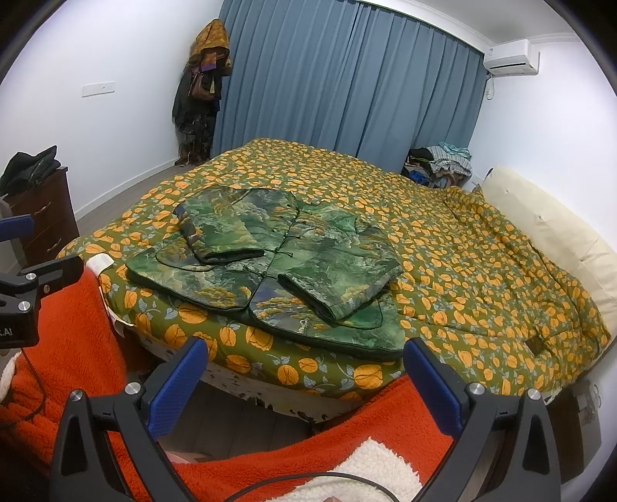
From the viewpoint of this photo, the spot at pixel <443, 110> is 74.9 in away.
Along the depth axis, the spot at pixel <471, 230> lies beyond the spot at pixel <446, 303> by 21.2 in.
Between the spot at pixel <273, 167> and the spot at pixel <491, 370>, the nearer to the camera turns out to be the spot at pixel <491, 370>.
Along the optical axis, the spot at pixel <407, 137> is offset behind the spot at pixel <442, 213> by 33.9 in.
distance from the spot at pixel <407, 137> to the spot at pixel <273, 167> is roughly 71.6 in
